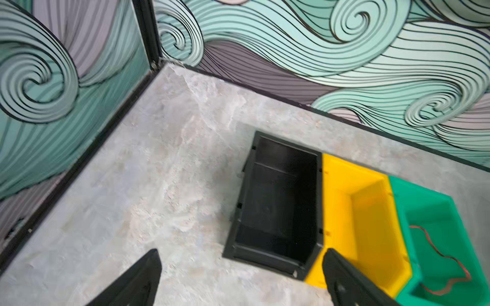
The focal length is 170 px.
[request] Does a leftward nudge carry the yellow bin seen at (361, 225) away from the centre or toward the centre of the image? Return JSON.
[reply] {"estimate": "toward the centre"}
[request] Is less or more of the yellow bin seen at (361, 225) found on the photo's left half than on its right half? Return JSON.
[reply] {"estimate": "less"}
